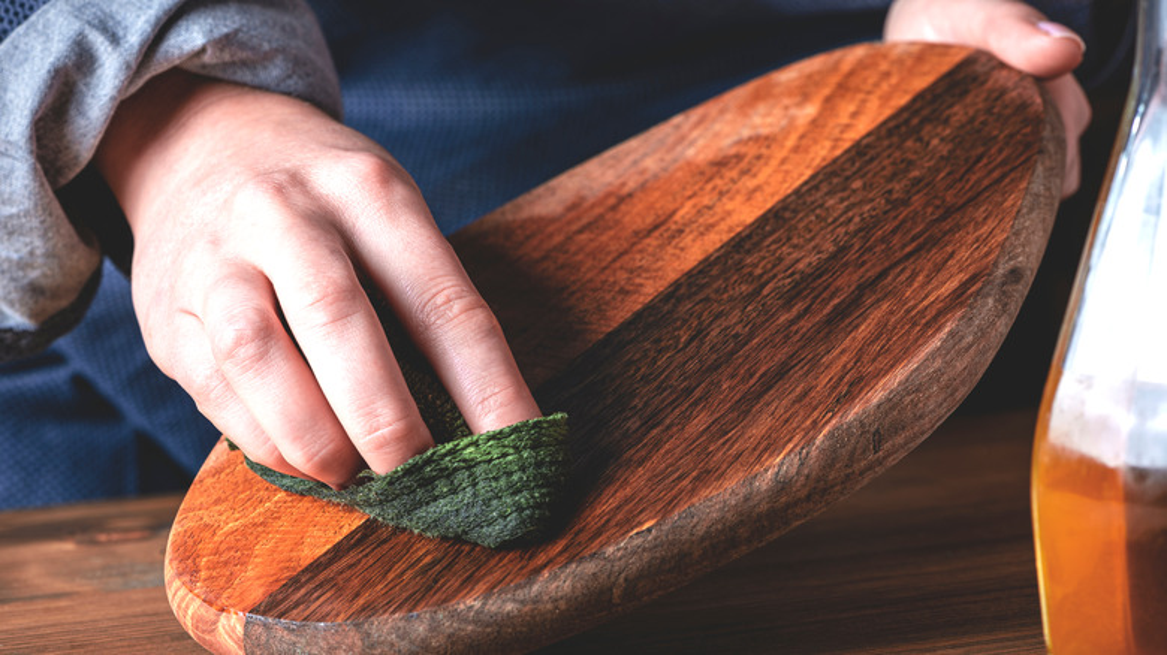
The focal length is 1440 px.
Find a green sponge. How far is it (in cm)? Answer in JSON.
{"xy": [463, 485], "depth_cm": 36.0}
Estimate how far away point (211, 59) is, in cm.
47.2
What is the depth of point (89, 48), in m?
0.460
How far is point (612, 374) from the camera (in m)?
0.415
